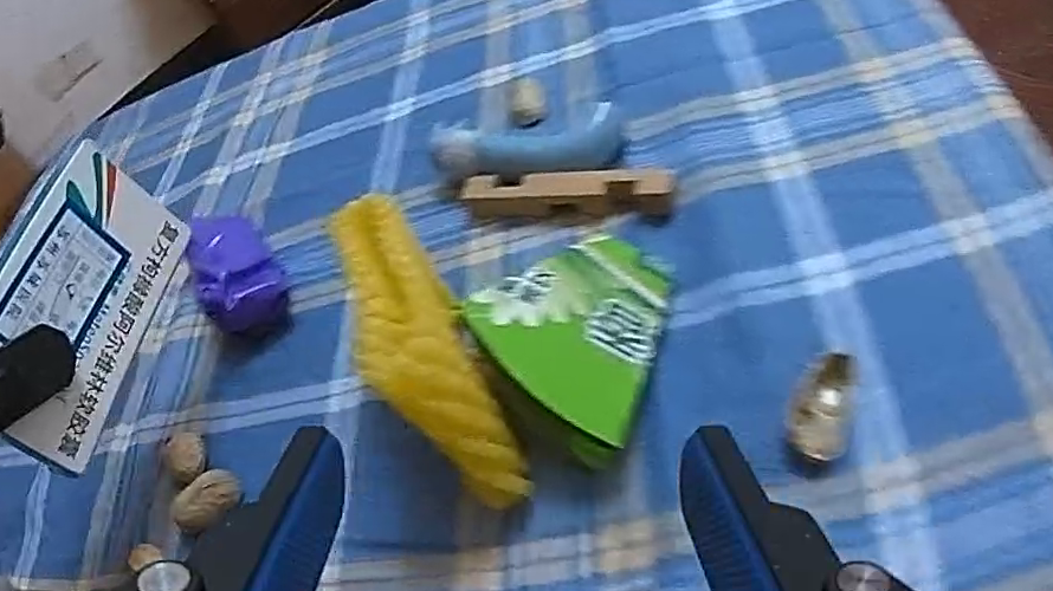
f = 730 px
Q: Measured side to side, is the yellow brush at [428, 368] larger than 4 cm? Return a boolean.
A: false
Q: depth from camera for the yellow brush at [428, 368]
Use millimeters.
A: 162 mm
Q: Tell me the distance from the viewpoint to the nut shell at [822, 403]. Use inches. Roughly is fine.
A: 6 in
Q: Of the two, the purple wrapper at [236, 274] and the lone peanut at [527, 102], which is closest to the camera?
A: the purple wrapper
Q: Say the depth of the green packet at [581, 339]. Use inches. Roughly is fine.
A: 7 in
